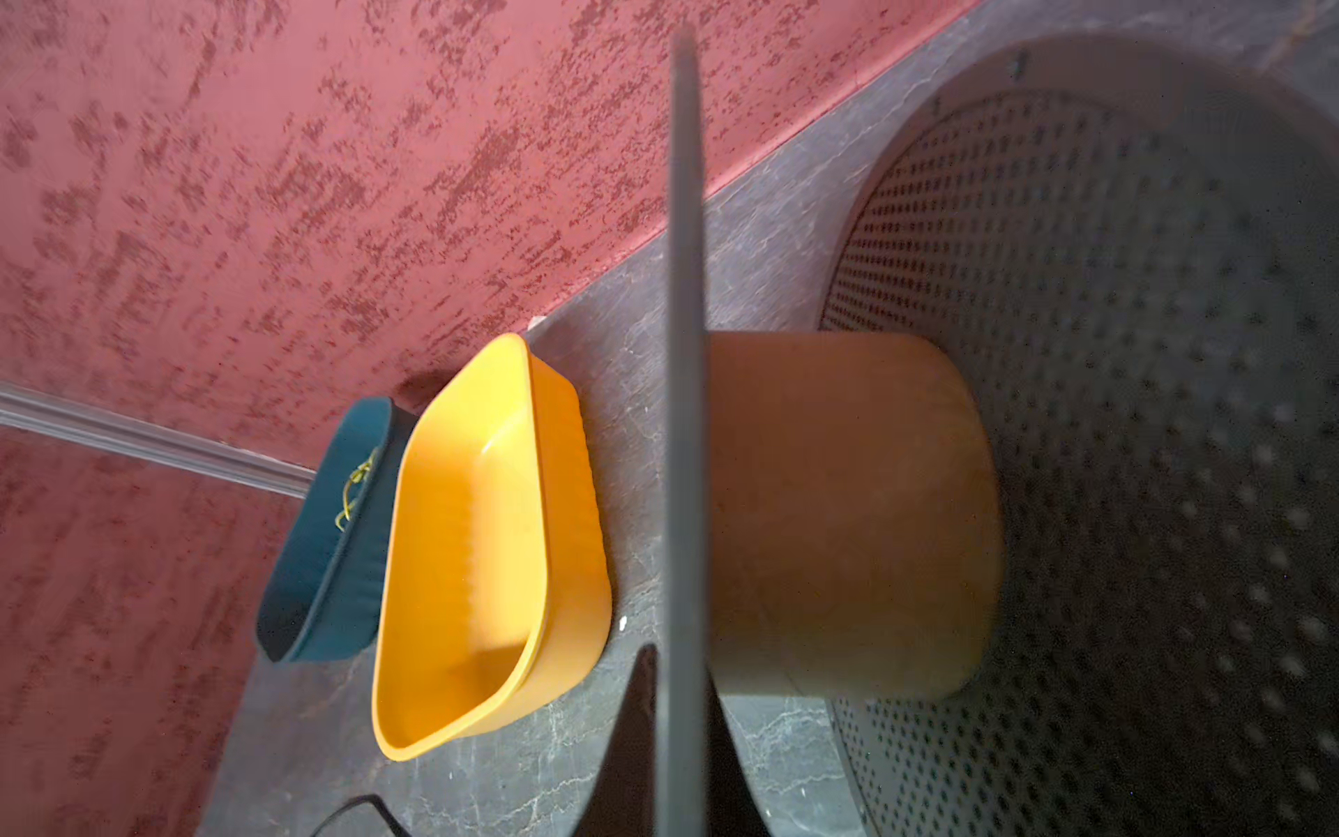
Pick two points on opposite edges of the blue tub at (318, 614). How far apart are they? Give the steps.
Physical span ≈ 25.1 cm
Edge pixels: (310, 659), (359, 401)
Apparent span = √((359 − 310)² + (659 − 401)²) = 263 px
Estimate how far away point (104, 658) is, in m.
0.571
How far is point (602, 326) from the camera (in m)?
0.404
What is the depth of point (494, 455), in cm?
43.1
